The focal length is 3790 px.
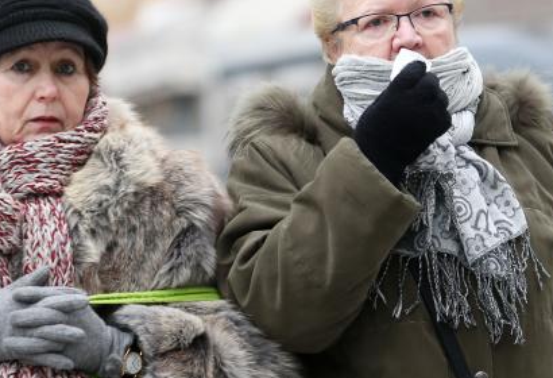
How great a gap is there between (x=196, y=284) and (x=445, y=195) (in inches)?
22.0

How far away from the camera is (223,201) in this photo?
808 centimetres

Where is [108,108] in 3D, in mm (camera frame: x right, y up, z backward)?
(-368, 176, -8305)

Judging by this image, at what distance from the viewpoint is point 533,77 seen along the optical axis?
28.0ft

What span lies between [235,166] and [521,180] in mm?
610

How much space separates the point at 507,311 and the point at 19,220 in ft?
3.34

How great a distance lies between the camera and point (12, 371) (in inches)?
296

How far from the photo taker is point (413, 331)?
7.71 meters

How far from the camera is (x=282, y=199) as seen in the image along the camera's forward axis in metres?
7.81

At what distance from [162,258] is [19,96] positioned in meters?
0.48

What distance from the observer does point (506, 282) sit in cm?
778

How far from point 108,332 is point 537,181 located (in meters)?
1.14

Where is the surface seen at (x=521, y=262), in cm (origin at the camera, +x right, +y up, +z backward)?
(51, -15, -782)

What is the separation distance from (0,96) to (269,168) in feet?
1.96

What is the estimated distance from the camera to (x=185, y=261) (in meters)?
7.86

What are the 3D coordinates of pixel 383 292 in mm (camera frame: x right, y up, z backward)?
(220, -211, -7761)

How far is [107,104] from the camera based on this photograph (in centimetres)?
832

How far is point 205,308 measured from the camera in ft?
25.6
